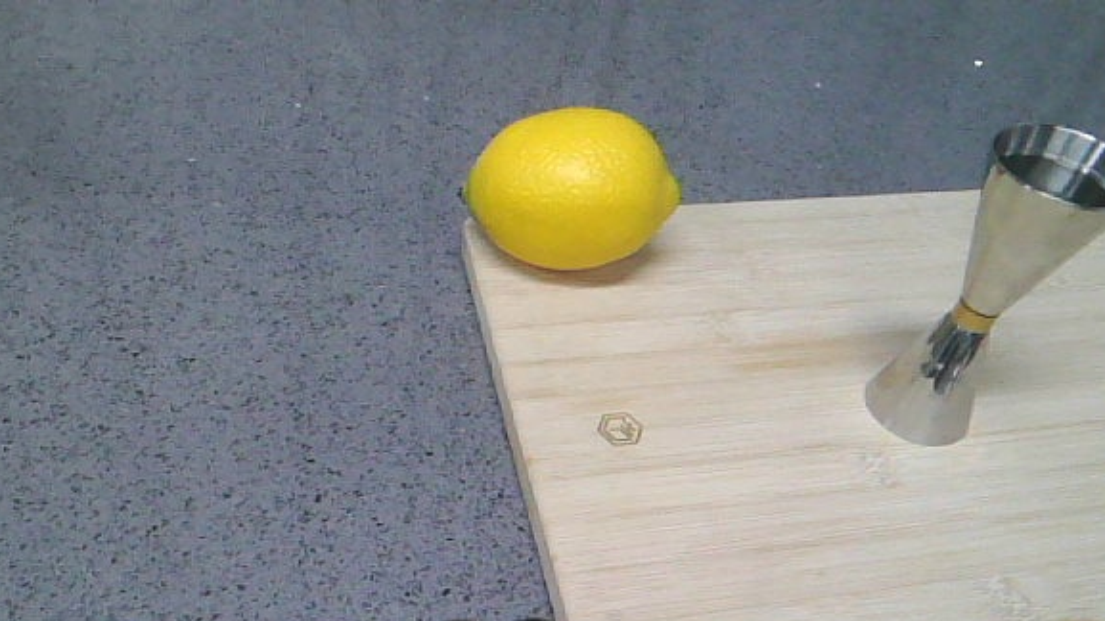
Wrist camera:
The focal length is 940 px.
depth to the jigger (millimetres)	287
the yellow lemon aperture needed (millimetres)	78
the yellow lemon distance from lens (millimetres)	375
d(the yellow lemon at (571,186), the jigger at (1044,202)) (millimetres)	164
